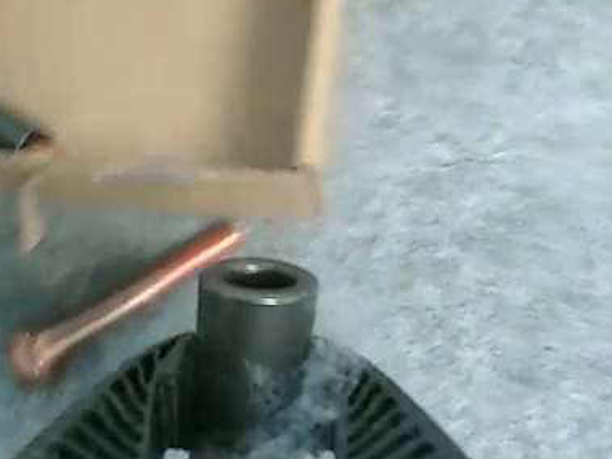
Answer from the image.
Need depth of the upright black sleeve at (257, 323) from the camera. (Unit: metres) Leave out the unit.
0.10
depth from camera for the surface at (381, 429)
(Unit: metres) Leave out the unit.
0.10
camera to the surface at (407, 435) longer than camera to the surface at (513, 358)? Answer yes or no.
No
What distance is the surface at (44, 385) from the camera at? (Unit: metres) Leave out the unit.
0.21
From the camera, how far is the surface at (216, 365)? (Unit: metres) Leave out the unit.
0.11
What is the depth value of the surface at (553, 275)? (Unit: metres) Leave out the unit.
0.21
